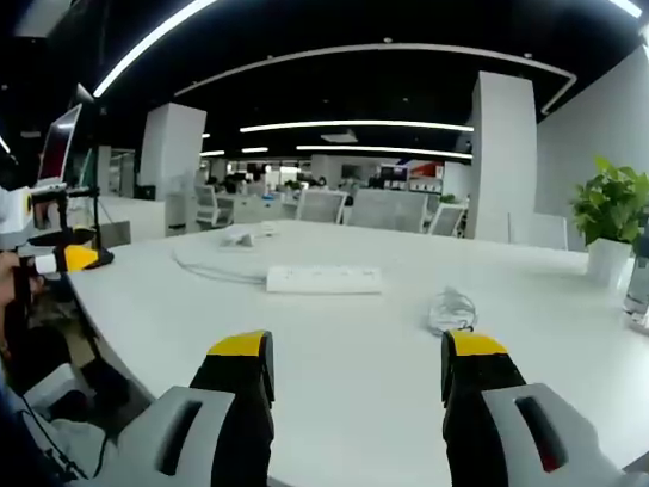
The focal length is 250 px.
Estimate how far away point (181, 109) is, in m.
3.660
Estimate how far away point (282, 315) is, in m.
0.332
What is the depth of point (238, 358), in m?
0.077
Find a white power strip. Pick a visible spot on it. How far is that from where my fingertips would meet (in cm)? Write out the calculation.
Where the fingertips would meet: at (377, 330), depth ≈ 12.8 cm
White power strip: at (283, 279), depth ≈ 39.8 cm
Ahead = object depth - fingertip depth = 39.8 - 12.8 = 27.0 cm
Right of the fingertips ≈ -13.1 cm
Down from the fingertips ≈ 3.2 cm
Distance = √(ahead² + right² + down²) = √(27.0² + (-13.1)² + 3.2²) = 30.2 cm
